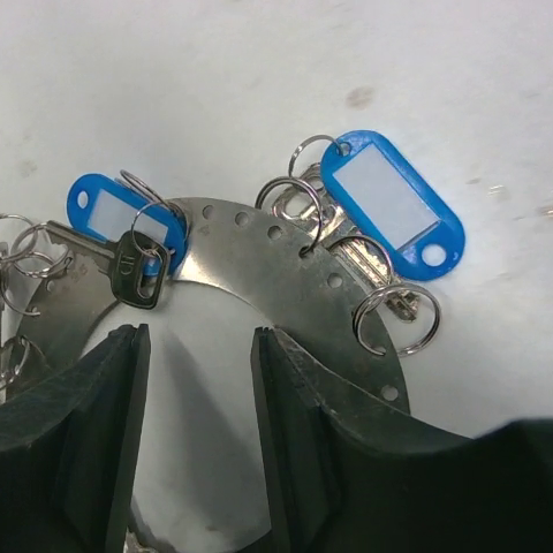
Question: Compute the real length of the blue tag at (375, 184). Measure in centimetres.
Answer: 4.5 centimetres

Question: Compared to 3.6 centimetres, is the blue tag at (375, 184) wider? (yes/no)
Answer: no

Question: From this vantage point, how far off is the blue tag at (375, 184) in centimetres?
Answer: 14.4 centimetres

